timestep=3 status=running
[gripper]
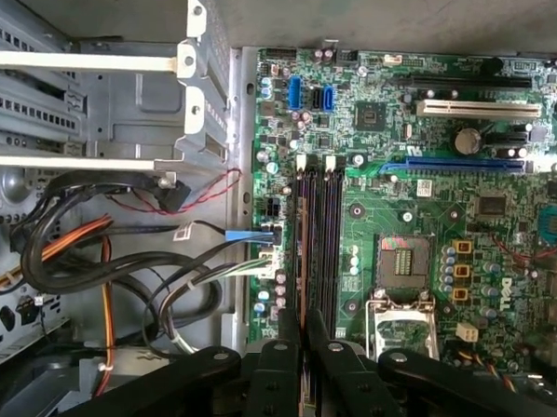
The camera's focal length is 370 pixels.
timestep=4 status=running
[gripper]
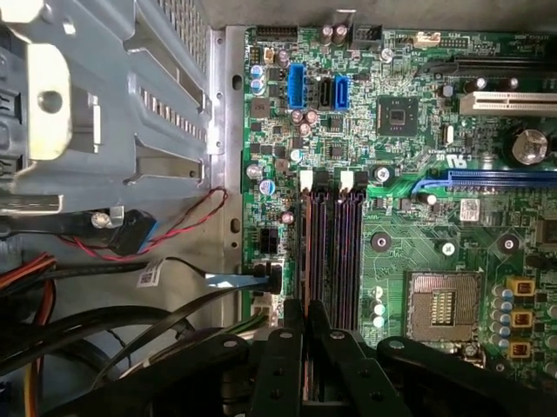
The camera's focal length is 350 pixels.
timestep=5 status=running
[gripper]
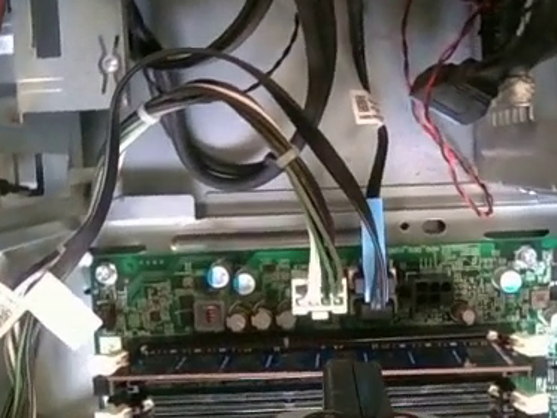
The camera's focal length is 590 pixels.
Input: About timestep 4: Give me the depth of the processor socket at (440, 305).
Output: Roughly 20.1 cm.
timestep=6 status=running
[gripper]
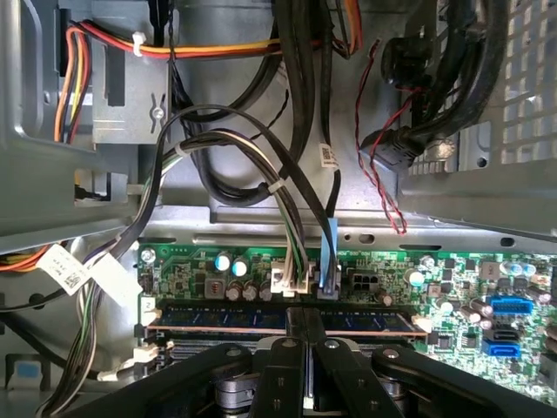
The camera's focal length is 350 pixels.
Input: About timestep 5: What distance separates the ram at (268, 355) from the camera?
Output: It's roughly 20.3 cm from the lens.
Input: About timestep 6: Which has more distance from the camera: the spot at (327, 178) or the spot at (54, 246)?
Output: That's the spot at (327, 178).
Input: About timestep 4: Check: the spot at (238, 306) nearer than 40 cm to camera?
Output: Yes.
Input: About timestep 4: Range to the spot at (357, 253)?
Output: 19.3 cm.
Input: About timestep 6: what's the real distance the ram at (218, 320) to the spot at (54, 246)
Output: The distance is about 8.6 cm.
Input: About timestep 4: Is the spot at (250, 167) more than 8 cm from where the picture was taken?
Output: Yes.
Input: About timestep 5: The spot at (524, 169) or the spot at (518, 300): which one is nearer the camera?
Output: The spot at (524, 169) is closer to the camera.
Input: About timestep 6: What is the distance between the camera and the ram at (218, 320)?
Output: About 17.5 cm from the camera.
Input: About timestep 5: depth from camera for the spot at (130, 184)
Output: Roughly 23.2 cm.
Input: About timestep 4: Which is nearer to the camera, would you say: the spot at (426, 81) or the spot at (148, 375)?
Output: The spot at (148, 375) sits closer.
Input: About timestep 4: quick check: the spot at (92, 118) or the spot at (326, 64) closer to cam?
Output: The spot at (92, 118), it seems.
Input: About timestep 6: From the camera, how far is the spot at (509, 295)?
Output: It's roughly 19.4 cm from the lens.
